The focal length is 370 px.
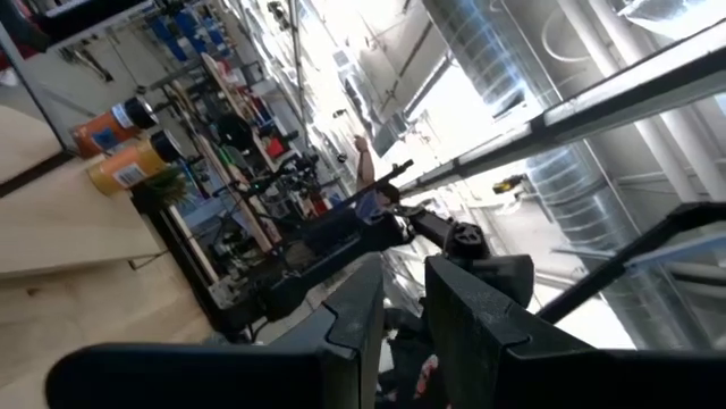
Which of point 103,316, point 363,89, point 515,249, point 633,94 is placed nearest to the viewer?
point 103,316

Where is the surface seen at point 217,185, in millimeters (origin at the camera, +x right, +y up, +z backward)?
(-884, 131, -2191)

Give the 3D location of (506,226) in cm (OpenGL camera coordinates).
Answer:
(116.9, -15.6, -303.5)

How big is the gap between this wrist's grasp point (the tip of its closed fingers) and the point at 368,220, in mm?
664

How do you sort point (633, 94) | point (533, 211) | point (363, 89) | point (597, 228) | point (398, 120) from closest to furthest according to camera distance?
1. point (633, 94)
2. point (597, 228)
3. point (533, 211)
4. point (398, 120)
5. point (363, 89)

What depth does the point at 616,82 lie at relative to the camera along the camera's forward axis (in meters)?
1.30

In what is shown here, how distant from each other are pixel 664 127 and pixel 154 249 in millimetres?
2022

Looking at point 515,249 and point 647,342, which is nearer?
point 647,342

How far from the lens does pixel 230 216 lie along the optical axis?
7.023 feet

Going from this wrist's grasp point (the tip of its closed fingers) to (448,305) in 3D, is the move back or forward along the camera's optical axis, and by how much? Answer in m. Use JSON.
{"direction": "back", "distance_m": 0.029}

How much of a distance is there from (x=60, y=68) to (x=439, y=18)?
2778mm

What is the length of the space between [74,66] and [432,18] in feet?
9.53

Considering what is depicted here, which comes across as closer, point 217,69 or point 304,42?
point 217,69

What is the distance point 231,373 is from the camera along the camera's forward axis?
35 millimetres

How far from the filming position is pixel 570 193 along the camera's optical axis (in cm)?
201.5

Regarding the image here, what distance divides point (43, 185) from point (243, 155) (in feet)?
10.03

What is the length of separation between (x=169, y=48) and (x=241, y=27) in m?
0.78

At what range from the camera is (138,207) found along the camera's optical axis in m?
0.64

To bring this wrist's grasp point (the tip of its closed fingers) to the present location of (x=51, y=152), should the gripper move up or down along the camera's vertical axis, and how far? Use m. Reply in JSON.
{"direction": "up", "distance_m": 0.084}

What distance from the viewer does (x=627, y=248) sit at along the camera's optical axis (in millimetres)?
749

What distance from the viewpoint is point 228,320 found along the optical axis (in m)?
0.72

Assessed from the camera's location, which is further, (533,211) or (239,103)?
(239,103)

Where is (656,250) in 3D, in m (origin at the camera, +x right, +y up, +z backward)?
(0.598, -0.088, -0.747)

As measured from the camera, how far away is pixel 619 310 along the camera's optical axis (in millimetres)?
2070

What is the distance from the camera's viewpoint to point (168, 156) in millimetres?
504

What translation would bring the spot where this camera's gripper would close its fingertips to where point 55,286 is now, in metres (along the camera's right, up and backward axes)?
(-0.335, -0.064, -0.272)

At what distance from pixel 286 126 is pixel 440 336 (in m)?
4.28
